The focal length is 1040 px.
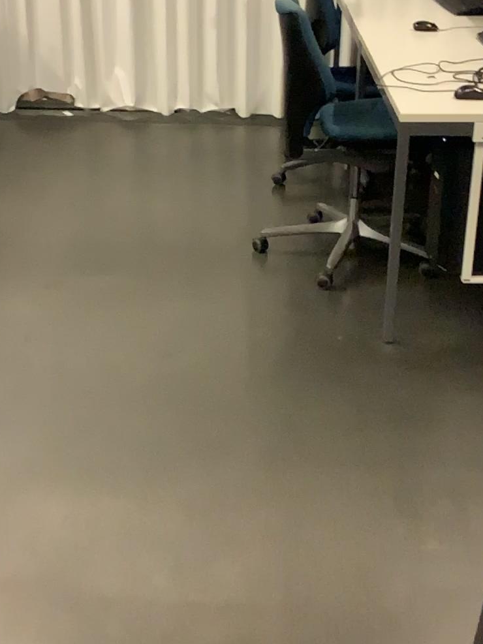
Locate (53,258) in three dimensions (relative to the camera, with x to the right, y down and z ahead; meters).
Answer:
(-0.68, -0.23, 3.78)

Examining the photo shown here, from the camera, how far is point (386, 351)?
3.17 meters

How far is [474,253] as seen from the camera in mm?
3168

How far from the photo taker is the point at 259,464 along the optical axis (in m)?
2.65

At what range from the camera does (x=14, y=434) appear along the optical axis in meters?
2.74

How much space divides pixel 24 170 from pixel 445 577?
119 inches

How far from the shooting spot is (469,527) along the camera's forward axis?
2.42 metres

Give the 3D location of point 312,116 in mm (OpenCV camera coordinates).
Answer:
(249, -710, 3579)

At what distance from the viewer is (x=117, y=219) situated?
4.14 meters

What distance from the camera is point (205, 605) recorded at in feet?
7.17

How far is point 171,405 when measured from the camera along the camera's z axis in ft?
9.50

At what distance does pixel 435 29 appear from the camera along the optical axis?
400 centimetres

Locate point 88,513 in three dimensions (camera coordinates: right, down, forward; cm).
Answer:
(-36, 44, 245)

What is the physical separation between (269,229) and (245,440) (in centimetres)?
148
